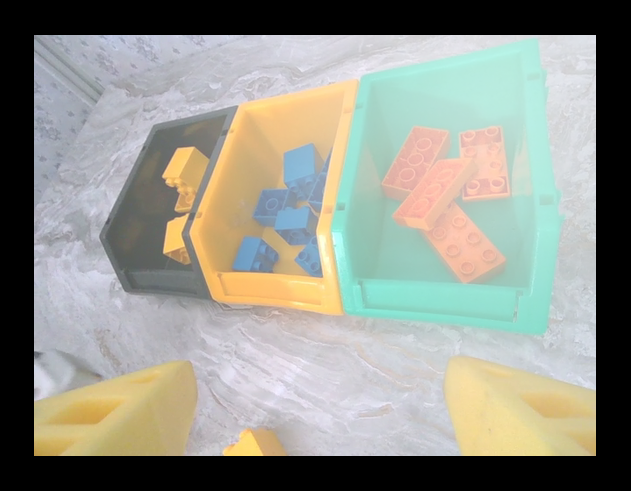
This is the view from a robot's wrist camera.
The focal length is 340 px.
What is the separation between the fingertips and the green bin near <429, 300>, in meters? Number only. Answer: 0.137
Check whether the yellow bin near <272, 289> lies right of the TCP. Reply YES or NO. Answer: NO
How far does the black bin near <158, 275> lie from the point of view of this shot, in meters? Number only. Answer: 0.320
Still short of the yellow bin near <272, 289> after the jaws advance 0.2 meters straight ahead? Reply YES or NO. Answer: NO
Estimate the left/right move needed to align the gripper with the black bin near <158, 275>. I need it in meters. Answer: left by 0.148
